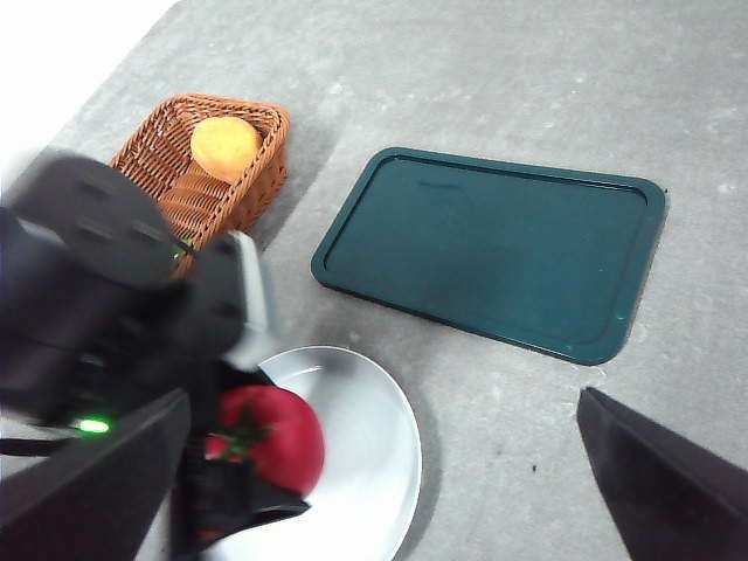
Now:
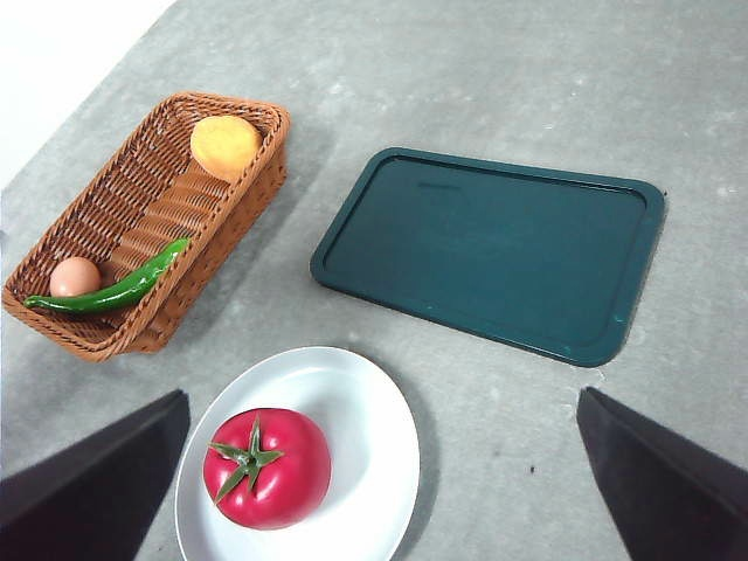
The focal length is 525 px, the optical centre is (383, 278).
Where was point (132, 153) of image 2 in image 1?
[133, 155]
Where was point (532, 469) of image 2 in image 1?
[534, 468]
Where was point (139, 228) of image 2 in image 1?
hidden
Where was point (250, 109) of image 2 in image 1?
[250, 110]
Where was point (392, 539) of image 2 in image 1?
[394, 538]
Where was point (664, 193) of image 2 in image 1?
[665, 190]
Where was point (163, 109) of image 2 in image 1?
[163, 110]
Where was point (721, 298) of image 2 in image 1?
[723, 295]
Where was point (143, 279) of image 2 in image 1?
hidden
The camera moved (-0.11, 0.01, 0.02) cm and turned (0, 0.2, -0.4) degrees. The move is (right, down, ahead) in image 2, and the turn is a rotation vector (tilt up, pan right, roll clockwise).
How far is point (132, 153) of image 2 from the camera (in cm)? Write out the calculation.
In image 1: (133, 155)
Lens distortion: small
Without the rotation = (133, 155) rotated by (0, -0.2, 0.4) degrees = (132, 153)
Disparity in x = 132 − 132 = 0 px, too small to triangulate
Depth ≈ 57.4 cm
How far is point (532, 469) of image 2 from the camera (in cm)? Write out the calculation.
In image 1: (534, 468)
Lens distortion: small
Without the rotation = (534, 468) rotated by (0, -0.2, 0.4) degrees = (531, 469)
Disparity in x = 531 − 532 = -1 px, too small to triangulate
Depth ≈ 34.1 cm
